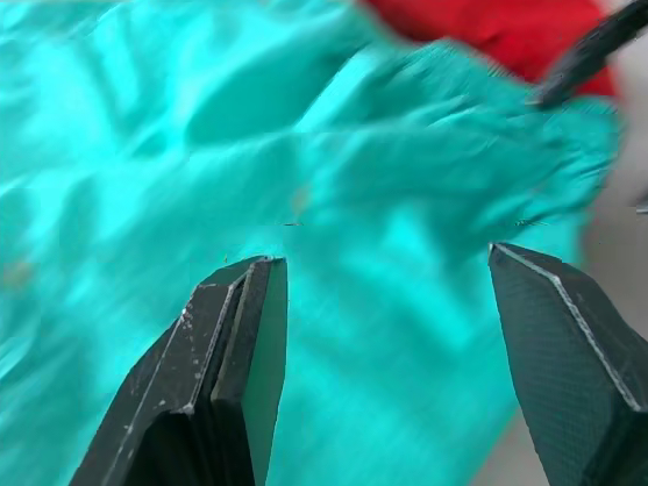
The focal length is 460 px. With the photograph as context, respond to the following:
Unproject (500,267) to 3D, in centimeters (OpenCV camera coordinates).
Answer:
(3.7, 0.5, 9.5)

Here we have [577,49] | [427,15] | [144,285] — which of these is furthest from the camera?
[427,15]

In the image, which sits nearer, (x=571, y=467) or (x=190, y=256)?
(x=571, y=467)

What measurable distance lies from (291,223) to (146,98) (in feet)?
0.392

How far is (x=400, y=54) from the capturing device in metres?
0.229

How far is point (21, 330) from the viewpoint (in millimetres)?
139

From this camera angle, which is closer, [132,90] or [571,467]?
[571,467]

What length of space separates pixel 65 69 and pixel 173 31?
0.060 meters

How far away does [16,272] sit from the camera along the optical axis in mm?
147

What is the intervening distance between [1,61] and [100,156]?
0.292 feet

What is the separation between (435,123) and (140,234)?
13.6 centimetres

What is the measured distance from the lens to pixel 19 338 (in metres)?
0.138

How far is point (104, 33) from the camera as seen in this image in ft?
0.843

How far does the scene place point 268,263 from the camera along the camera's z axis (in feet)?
0.263

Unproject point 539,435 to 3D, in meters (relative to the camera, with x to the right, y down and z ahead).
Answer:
(0.036, 0.032, 0.075)

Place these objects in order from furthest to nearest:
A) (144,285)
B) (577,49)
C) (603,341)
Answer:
(577,49)
(144,285)
(603,341)

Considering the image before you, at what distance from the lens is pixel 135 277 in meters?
0.140

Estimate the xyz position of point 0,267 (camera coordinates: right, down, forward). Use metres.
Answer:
(-0.105, 0.008, 0.150)

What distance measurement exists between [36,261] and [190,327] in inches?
4.08

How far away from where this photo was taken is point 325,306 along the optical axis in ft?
0.485

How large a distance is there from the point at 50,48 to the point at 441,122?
0.693 ft

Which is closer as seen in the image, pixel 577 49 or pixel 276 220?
pixel 276 220

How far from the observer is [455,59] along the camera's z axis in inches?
9.02
